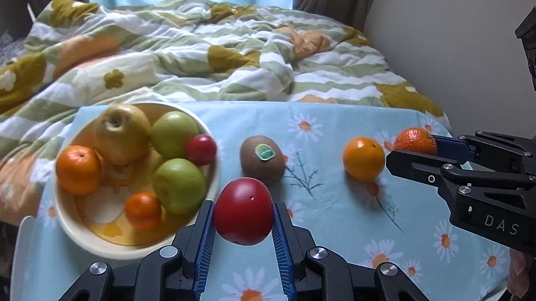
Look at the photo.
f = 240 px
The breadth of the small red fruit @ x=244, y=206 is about 3 cm.
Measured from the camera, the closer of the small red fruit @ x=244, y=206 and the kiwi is the small red fruit.
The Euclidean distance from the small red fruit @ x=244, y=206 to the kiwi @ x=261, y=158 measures 15 cm.
